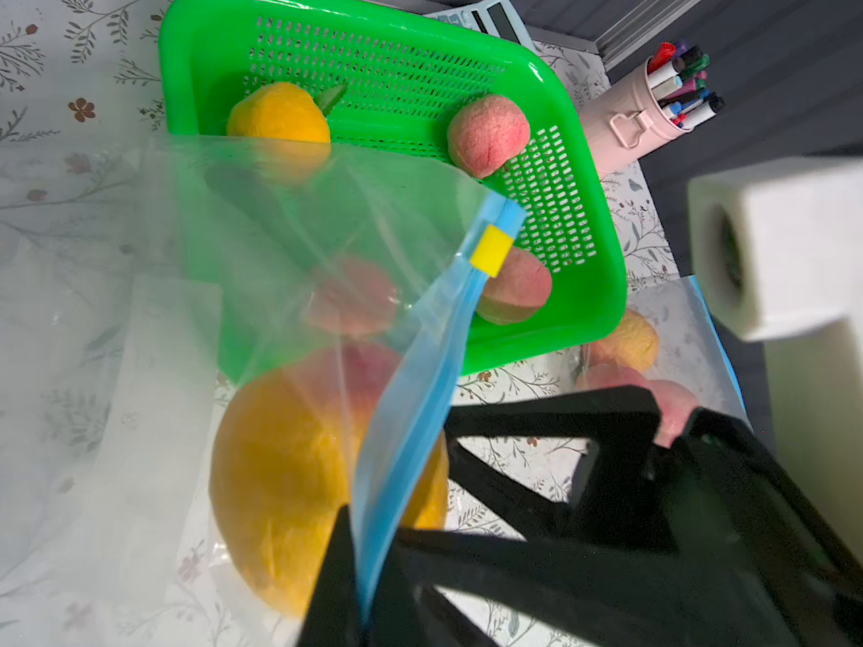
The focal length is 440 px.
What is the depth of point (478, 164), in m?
0.422
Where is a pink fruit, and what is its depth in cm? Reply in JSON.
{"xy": [487, 134], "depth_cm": 40.9}
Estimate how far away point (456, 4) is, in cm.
56.9
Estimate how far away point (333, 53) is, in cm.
33.9
